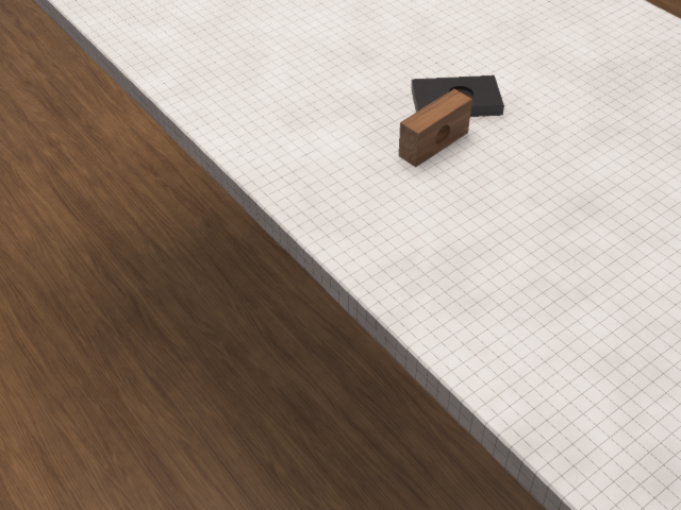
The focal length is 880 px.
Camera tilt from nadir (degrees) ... 44
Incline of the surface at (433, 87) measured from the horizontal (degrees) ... 0
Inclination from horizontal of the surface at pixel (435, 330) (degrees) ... 0
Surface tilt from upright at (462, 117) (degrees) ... 0
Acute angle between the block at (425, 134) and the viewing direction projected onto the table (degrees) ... 47
